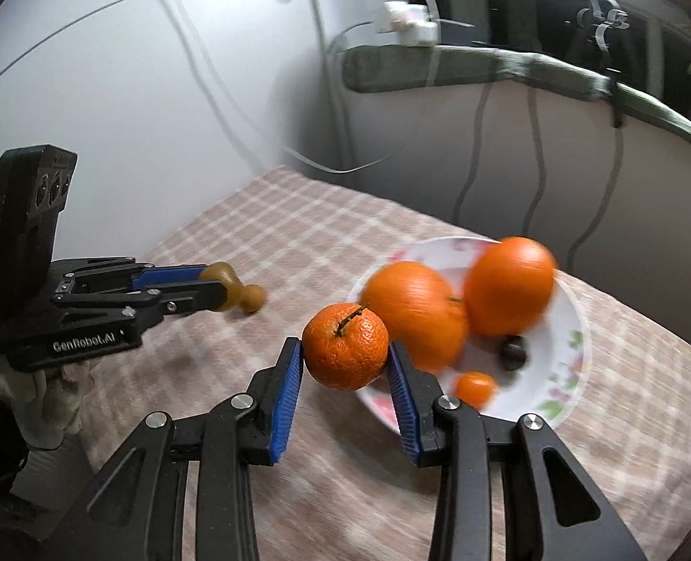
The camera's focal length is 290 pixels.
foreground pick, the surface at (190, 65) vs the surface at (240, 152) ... surface at (190, 65)
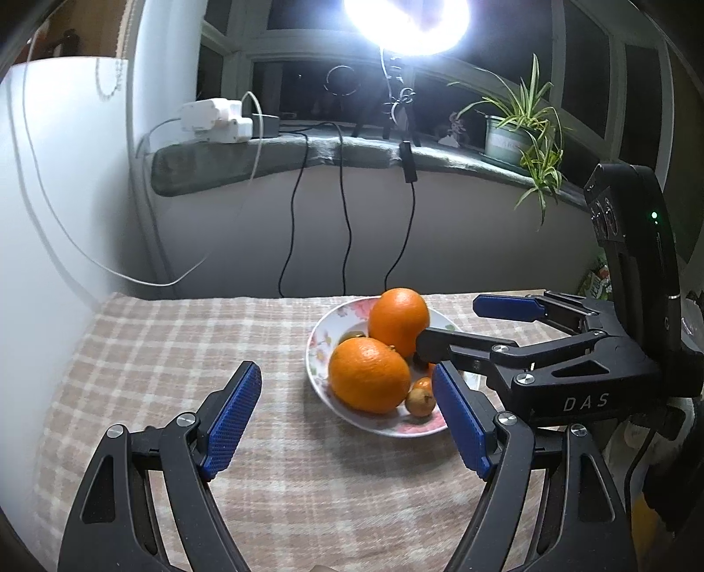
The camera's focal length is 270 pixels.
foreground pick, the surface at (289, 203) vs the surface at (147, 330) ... surface at (147, 330)
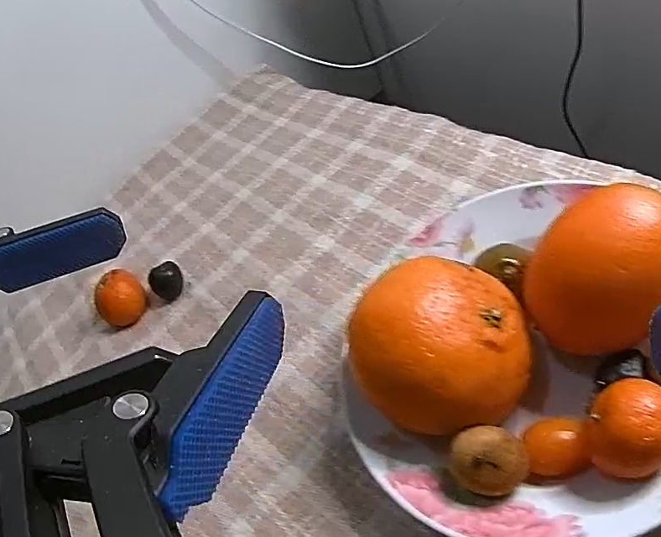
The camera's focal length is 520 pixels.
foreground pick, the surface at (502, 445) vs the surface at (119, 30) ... surface at (502, 445)
